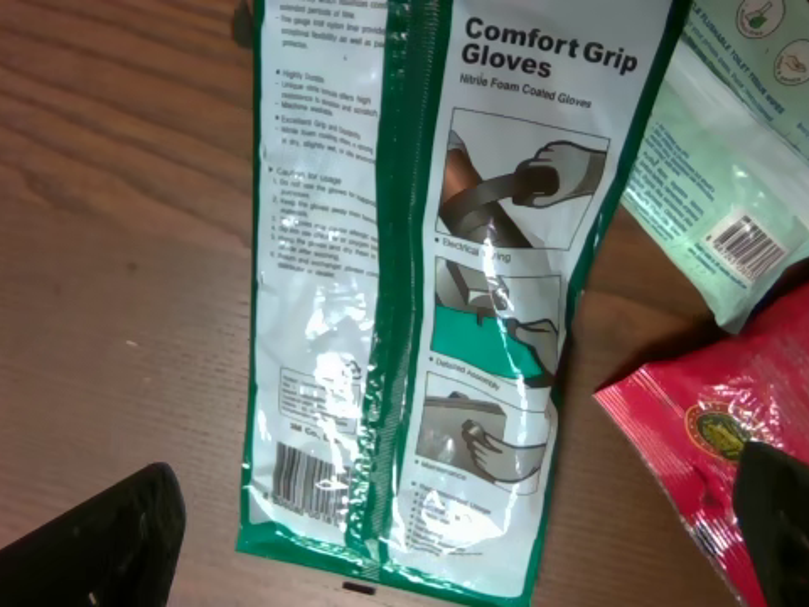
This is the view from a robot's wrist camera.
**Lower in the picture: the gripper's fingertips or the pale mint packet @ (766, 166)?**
The gripper's fingertips are lower in the picture.

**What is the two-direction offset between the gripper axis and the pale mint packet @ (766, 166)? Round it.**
Shift 10 centimeters right and 4 centimeters up.

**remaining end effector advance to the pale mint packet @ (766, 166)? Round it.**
10 centimeters in the pointing direction.

